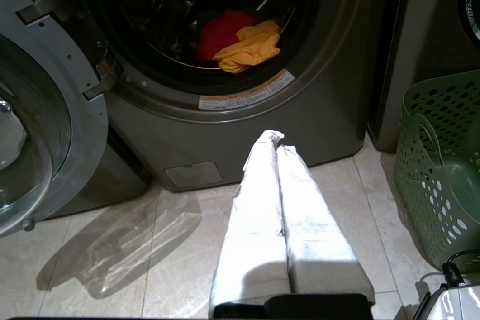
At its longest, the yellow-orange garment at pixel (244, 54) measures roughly 0.17 meters.
